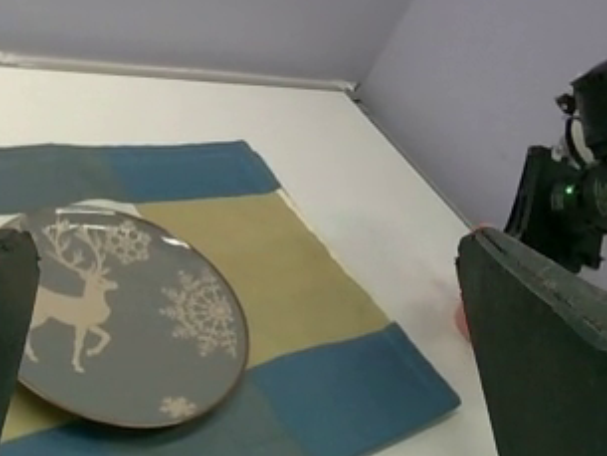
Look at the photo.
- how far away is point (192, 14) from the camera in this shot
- Point (192, 14) is at a depth of 90.2 cm.
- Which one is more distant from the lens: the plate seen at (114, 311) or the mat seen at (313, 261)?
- In terms of distance to the camera, between the plate seen at (114, 311) and the mat seen at (313, 261) the larger belongs to the mat.
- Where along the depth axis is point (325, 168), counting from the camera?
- In this image, the depth of point (325, 168) is roughly 92.2 cm.
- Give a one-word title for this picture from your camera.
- Tabletop
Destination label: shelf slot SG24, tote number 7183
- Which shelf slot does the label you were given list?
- The label lists shelf slot SG24.
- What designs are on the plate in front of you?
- A reindeer and snowflakes
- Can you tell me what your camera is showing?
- A decorated grey plate sits on a blue and yellow-green cloth mat on a white table, with dark gripper fingers at both sides and a dark device at the right.
